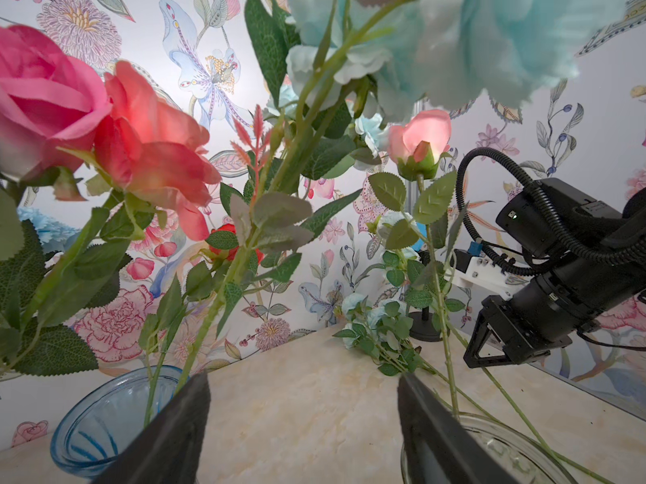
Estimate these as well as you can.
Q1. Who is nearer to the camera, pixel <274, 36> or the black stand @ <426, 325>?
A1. pixel <274, 36>

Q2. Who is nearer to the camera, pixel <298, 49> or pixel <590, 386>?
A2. pixel <298, 49>

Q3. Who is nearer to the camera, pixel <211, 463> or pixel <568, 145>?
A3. pixel <211, 463>

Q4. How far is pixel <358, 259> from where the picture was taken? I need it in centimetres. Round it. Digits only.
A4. 77

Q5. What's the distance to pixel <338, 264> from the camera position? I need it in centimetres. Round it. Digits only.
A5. 74

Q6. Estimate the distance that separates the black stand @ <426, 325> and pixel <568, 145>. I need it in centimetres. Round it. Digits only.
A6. 45

